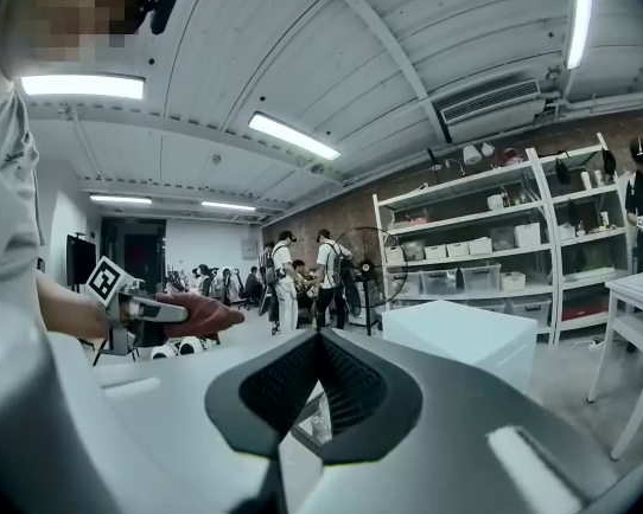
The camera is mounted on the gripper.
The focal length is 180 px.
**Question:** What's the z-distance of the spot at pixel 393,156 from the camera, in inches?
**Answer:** 114.1

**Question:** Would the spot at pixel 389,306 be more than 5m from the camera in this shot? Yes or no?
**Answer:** no

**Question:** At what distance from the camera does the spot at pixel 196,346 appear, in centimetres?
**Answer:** 165.8

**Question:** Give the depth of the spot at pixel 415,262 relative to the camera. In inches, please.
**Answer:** 81.7

